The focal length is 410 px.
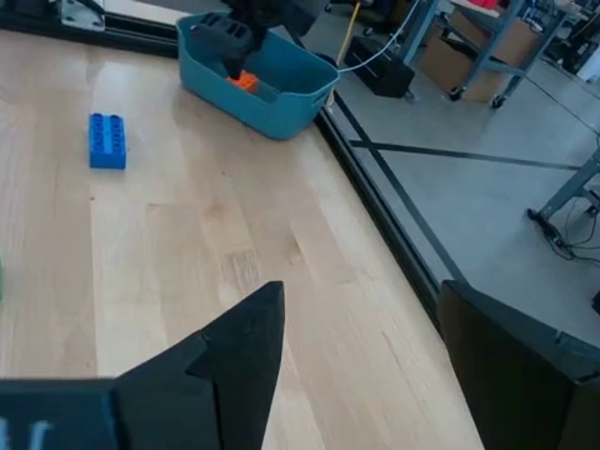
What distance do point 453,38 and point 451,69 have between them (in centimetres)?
28.1

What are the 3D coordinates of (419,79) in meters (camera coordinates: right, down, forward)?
(1.076, -1.309, 3.573)

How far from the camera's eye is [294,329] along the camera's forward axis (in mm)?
347

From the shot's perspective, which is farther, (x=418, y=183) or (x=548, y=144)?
(x=548, y=144)

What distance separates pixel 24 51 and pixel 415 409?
57.9 centimetres

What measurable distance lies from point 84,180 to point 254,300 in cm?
35.6

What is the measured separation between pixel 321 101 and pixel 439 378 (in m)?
0.376

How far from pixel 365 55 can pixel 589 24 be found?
12.816 feet

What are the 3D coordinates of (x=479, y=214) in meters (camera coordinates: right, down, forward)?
(1.051, -0.062, 2.303)

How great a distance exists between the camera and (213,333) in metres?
0.074

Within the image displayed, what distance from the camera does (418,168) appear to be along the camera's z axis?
2.440 meters

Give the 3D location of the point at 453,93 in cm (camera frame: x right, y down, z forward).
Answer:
(133.5, -114.7, 343.9)

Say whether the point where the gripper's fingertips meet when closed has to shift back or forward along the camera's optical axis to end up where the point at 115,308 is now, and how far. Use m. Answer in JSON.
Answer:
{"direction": "forward", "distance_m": 0.202}

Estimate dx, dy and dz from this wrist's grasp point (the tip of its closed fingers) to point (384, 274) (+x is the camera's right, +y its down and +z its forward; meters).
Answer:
(0.074, 0.034, 0.320)

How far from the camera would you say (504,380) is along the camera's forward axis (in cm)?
7.2

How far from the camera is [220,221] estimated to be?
0.407 m

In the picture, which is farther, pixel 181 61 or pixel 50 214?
pixel 181 61

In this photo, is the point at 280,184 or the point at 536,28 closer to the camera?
the point at 280,184

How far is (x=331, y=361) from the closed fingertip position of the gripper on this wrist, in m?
0.247

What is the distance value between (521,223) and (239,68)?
2398 millimetres

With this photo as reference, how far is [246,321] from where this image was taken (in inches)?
3.11

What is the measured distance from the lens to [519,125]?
363.9 cm

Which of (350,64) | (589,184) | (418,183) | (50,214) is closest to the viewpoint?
(50,214)

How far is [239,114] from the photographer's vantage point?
0.530 metres

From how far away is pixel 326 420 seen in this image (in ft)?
0.982

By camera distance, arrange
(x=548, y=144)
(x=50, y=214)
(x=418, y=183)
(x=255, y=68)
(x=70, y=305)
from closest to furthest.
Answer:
(x=70, y=305) → (x=50, y=214) → (x=255, y=68) → (x=418, y=183) → (x=548, y=144)

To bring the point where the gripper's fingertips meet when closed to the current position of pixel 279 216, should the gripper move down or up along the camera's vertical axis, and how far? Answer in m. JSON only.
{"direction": "up", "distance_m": 0.028}
